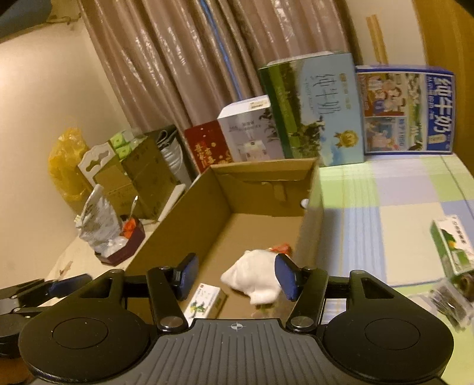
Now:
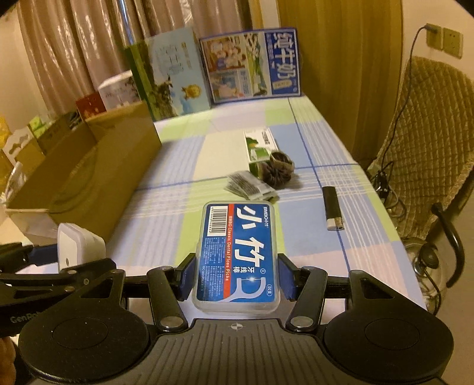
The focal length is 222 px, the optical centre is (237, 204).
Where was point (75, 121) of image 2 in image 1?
[165, 141]
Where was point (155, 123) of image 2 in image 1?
hidden
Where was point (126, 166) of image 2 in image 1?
[307, 265]
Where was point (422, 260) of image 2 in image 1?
out of view
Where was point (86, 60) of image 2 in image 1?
[174, 76]
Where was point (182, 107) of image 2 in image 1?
[332, 157]
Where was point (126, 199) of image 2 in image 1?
hidden
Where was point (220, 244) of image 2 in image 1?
out of view
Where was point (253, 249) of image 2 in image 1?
out of view
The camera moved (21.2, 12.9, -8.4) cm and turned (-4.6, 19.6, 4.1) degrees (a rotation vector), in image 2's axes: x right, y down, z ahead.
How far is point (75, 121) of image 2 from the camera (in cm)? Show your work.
Same point in image 1: (165, 141)
Lens distortion: too large to triangulate
Depth ≈ 120.3 cm
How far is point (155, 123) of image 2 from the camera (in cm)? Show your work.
Same point in image 1: hidden, so can't triangulate
Depth ≈ 64.1 cm
